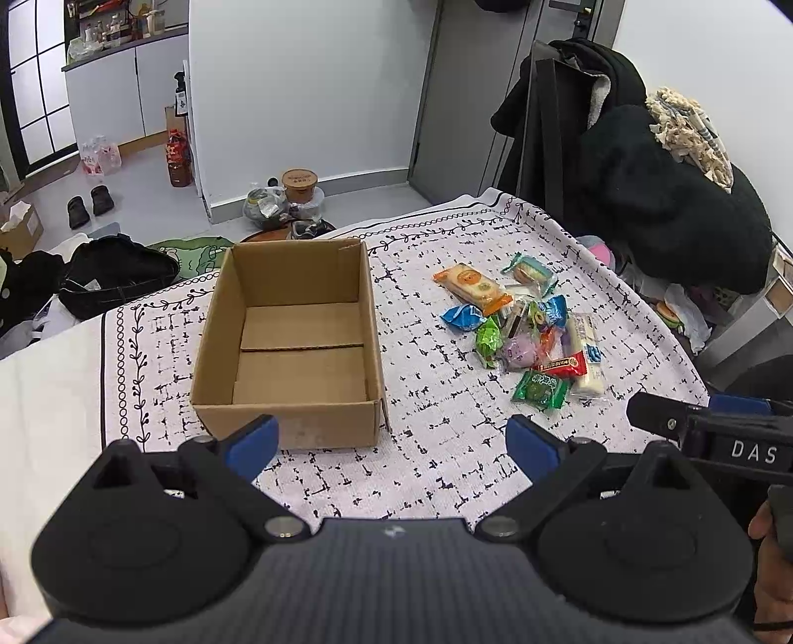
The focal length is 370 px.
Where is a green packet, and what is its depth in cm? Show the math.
Location: (540, 390)
Edge pixels: (535, 407), (546, 374)
Span in the image = √((546 − 535)² + (407 − 374)²) = 35 px
True span ≈ 3.7 cm
Depth = focal length × true span / span in the image = 370 × 3.7 / 35 = 39.1 cm
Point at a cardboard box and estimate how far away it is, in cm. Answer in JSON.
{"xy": [290, 347], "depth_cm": 40.4}
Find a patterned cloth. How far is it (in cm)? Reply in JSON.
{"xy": [441, 461], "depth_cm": 32.9}
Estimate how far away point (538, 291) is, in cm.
47.6
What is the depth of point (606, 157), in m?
0.487
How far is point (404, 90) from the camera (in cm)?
130.6
